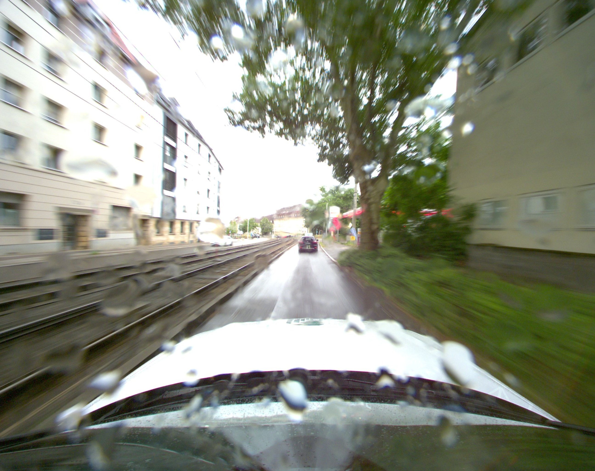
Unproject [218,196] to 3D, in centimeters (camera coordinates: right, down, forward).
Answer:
(-1833, -815, 4912)

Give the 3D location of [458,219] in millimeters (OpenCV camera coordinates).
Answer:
(6878, -633, 9753)

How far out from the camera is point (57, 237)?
1478cm

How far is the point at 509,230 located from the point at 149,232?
94.6 feet

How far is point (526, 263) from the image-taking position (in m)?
6.47

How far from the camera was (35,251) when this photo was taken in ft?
44.7

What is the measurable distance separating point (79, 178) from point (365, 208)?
66.6 ft

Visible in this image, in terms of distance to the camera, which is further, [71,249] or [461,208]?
[71,249]

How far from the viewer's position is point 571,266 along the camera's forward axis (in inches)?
212

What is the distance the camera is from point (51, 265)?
1090 cm

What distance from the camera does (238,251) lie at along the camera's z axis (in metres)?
20.1

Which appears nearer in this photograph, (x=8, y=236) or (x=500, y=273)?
(x=500, y=273)

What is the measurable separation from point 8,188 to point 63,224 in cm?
350

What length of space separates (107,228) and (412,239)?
23.4 metres

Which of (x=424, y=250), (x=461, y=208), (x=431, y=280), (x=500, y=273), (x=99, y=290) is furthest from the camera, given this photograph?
(x=424, y=250)

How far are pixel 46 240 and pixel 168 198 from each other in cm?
1377

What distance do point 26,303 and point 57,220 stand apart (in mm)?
14638

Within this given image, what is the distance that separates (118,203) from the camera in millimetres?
19598

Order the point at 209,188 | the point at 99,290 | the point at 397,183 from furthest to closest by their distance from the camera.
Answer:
1. the point at 209,188
2. the point at 397,183
3. the point at 99,290

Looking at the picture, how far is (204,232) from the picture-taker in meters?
38.1

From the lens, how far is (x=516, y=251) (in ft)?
22.2

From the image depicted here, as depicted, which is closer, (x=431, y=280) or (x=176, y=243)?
(x=431, y=280)

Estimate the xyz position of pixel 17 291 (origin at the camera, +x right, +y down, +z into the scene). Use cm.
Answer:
(-713, 142, 559)
